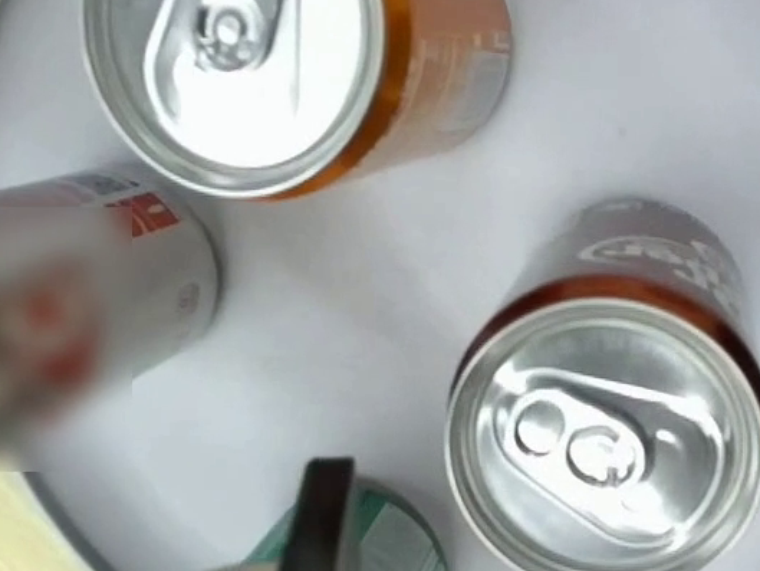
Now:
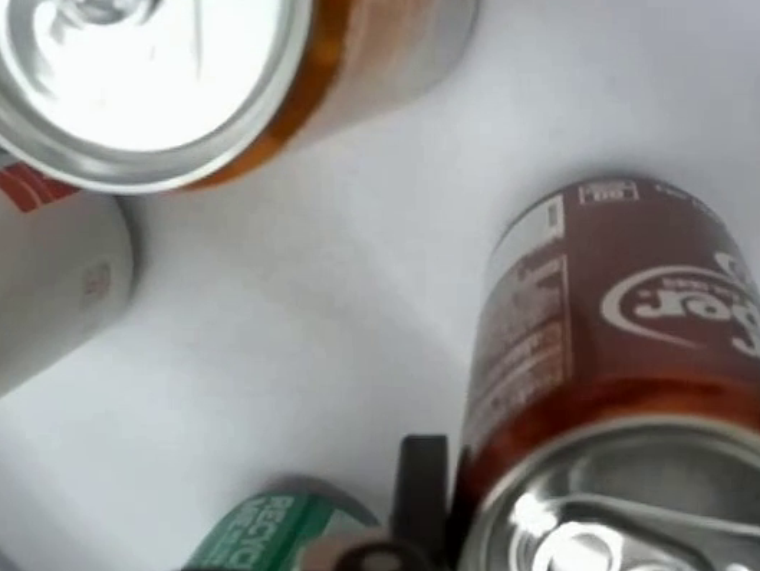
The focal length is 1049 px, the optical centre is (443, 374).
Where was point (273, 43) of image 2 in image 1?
[353, 83]
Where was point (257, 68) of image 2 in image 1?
[340, 102]
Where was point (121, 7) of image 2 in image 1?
[242, 58]
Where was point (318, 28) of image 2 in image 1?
[387, 72]
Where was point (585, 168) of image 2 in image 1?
[600, 198]
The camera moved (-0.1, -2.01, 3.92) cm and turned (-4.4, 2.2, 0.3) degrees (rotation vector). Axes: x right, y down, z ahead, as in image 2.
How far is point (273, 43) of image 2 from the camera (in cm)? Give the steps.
Same point in image 1: (353, 83)
Lens distortion: small
With the camera's turn undone = (353, 83) rotated by (4.4, -2.2, -0.3) degrees = (308, -7)
Shift in y = -7 − 43 = -50 px
Pixels from centre = -7 − 374 = -381 px
Depth = (focal length × move down − pixels from centre × move ahead) / shift = (1049 × (-2.01) − (-381) × 3.92) / (-50) = (-2108.49 − (-1493.52)) / (-50) = -614.97 / (-50) = 12.3 cm
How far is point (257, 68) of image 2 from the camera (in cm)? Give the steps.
Same point in image 1: (340, 102)
Lens distortion: small
With the camera's turn undone = (340, 102) rotated by (4.4, -2.2, -0.3) degrees = (295, 13)
Shift in y = 13 − 68 = -55 px
Pixels from centre = 13 − 374 = -361 px
Depth = (focal length × move down − pixels from centre × move ahead) / shift = (1049 × (-2.01) − (-361) × 3.92) / (-55) = (-2108.49 − (-1415.12)) / (-55) = -693.37 / (-55) = 12.6 cm
